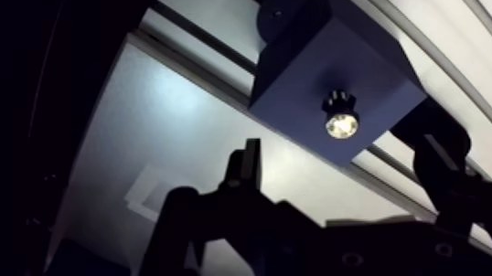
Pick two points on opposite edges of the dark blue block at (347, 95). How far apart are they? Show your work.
True size ≈ 9.0 cm
Opposite edges: (277, 37), (388, 129)
Size in the image = √((388 − 277)² + (129 − 37)²) = 144 px
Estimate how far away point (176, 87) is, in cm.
26.5
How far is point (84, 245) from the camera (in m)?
0.44
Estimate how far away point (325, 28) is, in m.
0.17
